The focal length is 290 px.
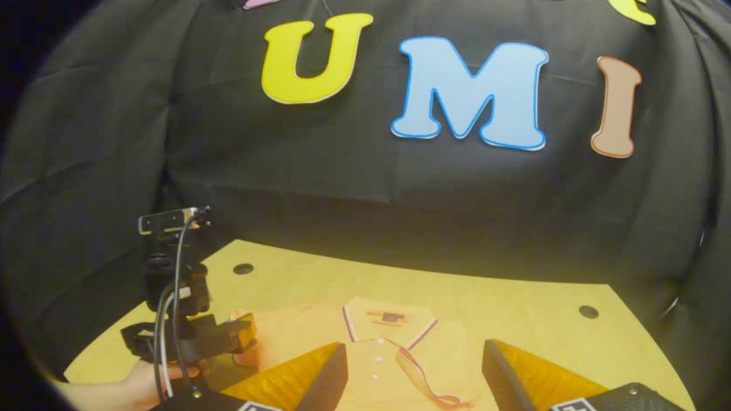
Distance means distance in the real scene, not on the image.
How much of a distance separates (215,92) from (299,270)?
0.66 m

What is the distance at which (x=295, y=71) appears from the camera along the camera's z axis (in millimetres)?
646

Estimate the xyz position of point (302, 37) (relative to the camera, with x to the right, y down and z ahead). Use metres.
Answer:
(-0.196, -0.523, 0.622)

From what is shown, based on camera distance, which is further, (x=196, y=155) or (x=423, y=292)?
(x=196, y=155)

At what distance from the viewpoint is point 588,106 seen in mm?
457

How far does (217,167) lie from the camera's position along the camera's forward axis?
2.487ft

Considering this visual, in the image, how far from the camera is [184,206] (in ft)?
2.74

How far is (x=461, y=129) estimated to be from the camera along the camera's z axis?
0.57 meters

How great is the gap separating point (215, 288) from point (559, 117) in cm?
87.8

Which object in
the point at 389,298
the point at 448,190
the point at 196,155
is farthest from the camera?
the point at 196,155

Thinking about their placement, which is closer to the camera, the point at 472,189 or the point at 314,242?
the point at 472,189

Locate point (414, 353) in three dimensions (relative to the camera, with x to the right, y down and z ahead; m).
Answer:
(0.068, 0.261, 0.373)

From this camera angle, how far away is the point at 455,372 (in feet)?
1.06

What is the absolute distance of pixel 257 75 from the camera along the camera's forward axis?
67.1cm

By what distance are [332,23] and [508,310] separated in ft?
2.94

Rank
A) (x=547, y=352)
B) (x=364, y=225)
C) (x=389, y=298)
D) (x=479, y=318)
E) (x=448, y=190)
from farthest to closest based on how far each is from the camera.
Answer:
(x=364, y=225), (x=448, y=190), (x=389, y=298), (x=479, y=318), (x=547, y=352)

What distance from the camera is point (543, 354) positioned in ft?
1.12

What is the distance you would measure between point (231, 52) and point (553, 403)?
3.330 ft

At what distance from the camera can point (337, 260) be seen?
26.83 inches

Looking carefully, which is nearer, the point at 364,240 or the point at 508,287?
the point at 508,287

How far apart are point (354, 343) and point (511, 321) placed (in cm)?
30.3

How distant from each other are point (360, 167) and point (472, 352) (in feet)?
1.63

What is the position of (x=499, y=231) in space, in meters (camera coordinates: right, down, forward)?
(0.308, 0.066, 0.589)
